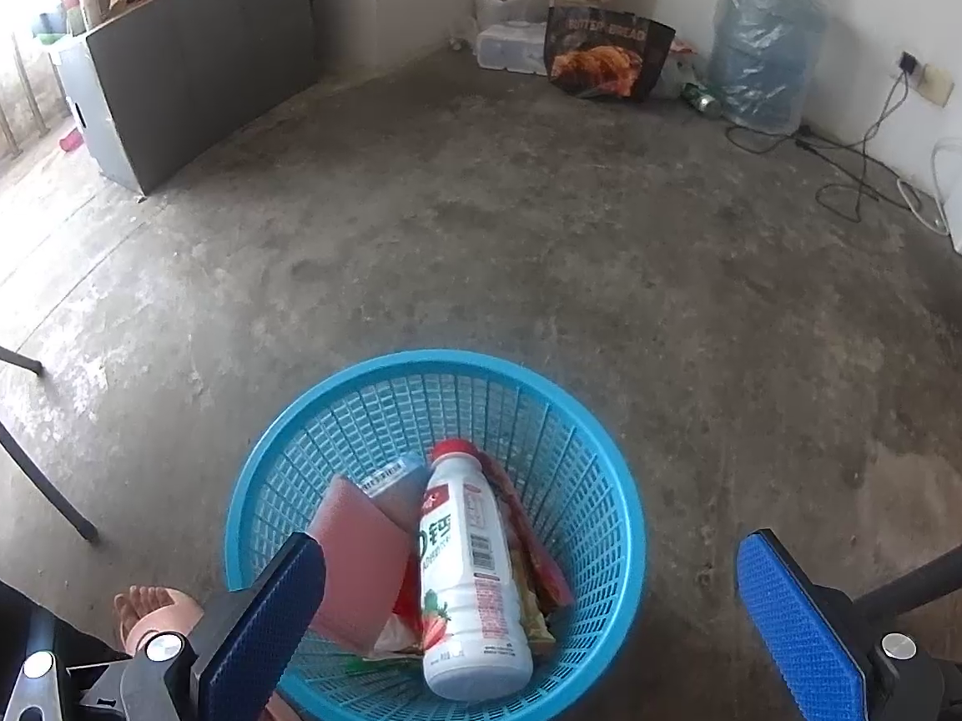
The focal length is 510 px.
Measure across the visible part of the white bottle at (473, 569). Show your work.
Actual span ≈ 5.4 cm
Edges: (420, 571), (510, 568)
Span in the image = √((510 − 420)² + (571 − 568)²) = 90 px
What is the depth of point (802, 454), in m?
0.553
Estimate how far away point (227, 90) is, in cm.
81.5
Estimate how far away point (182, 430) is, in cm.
50.9
